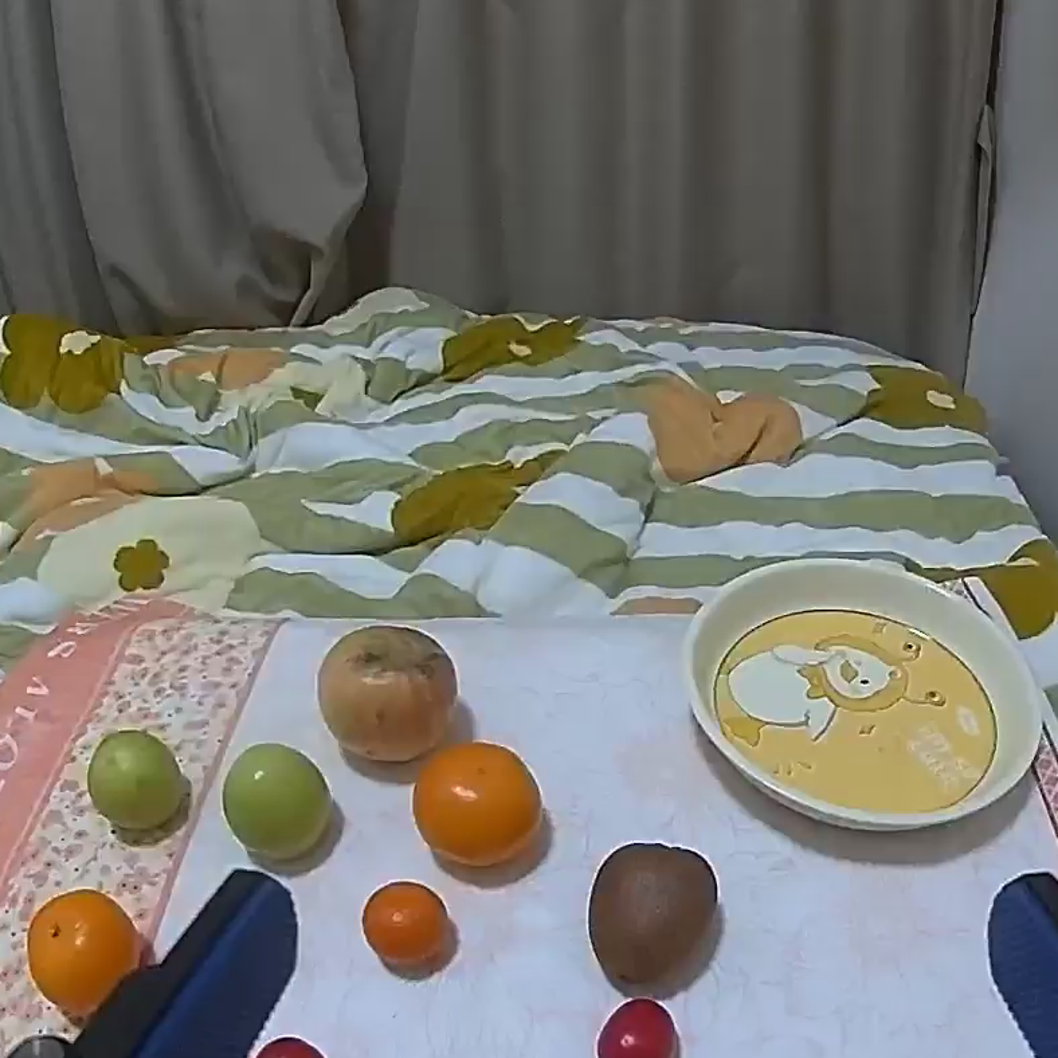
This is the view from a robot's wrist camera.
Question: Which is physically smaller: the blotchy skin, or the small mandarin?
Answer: The small mandarin.

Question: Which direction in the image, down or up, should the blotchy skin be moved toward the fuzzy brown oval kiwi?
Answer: Down.

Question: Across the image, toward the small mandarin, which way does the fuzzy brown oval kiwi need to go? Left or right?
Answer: Left.

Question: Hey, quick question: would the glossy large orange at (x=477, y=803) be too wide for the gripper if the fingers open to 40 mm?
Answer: Yes.

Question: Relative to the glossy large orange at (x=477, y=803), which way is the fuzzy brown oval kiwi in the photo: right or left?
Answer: Right.

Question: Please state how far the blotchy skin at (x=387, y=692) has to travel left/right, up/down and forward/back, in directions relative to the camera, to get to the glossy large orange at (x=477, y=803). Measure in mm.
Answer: 50 mm to the right; 47 mm down; 31 mm back.

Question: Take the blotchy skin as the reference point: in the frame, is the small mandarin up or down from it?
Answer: Down.

